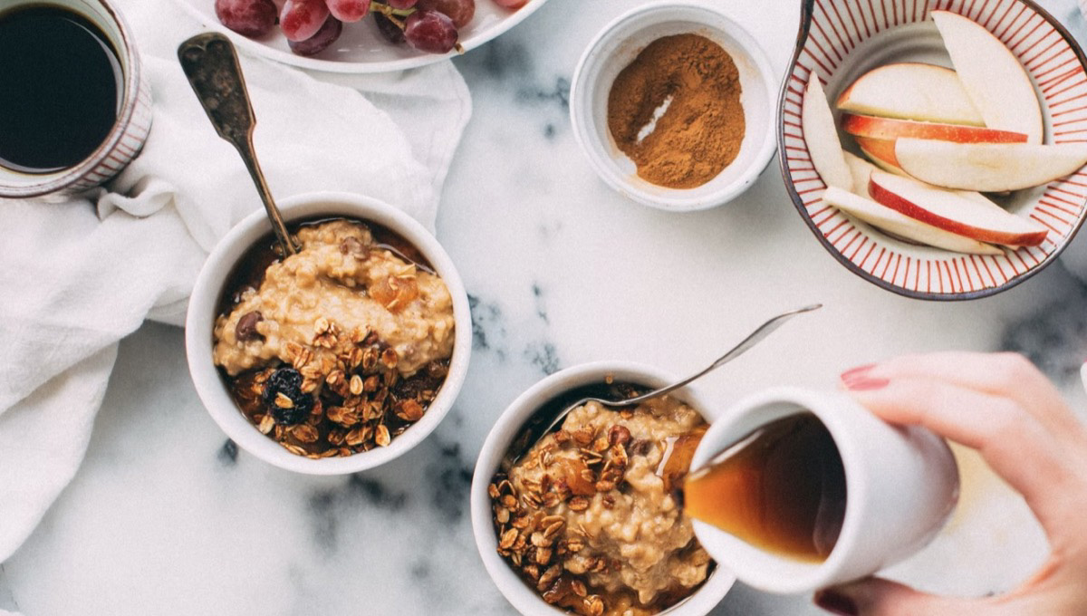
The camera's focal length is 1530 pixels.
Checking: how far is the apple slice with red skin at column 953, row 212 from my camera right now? 0.62 m
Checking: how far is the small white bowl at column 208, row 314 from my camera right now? 0.60 m
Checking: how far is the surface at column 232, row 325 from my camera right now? 0.60 m
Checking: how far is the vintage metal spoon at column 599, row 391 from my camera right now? 0.62 m
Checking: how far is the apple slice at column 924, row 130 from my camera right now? 0.62 m
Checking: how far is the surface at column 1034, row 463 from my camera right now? 0.51 m
